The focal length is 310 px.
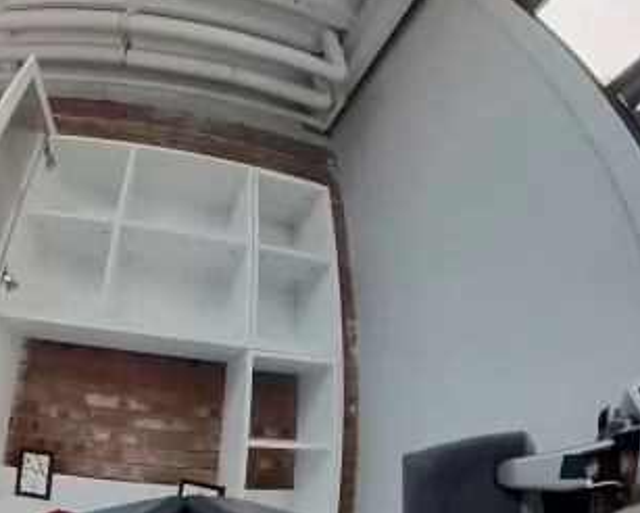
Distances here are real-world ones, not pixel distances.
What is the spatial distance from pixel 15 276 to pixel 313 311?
3.168 feet

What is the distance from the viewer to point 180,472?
0.79 metres

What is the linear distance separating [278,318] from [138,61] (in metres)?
1.32

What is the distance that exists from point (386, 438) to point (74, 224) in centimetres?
131.4

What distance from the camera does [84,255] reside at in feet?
2.92

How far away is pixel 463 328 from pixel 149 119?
64.40 inches

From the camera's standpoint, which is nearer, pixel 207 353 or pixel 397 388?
pixel 207 353

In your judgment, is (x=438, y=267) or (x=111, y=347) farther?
(x=438, y=267)

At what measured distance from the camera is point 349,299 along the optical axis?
4.997 ft

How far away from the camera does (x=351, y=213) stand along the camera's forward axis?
1.72 m

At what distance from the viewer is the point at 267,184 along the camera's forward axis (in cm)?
120.5

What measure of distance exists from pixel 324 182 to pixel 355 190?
0.629 feet

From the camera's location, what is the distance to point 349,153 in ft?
6.10

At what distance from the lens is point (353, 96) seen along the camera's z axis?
194.4 centimetres

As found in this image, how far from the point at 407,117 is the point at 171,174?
1060 mm

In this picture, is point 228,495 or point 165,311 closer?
point 228,495

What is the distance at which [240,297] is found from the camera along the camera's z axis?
3.098 ft

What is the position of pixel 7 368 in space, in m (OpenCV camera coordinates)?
(-0.828, 0.263, 0.529)

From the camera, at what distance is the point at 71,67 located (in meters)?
1.21

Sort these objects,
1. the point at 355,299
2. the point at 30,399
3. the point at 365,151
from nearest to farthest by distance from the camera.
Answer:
the point at 30,399, the point at 355,299, the point at 365,151

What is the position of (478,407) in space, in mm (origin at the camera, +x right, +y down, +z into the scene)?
(502, 410, 909)

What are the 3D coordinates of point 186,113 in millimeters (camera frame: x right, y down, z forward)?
(-644, -800, 1600)

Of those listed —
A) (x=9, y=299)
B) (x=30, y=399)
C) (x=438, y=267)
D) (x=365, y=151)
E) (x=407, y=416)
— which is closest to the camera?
(x=9, y=299)
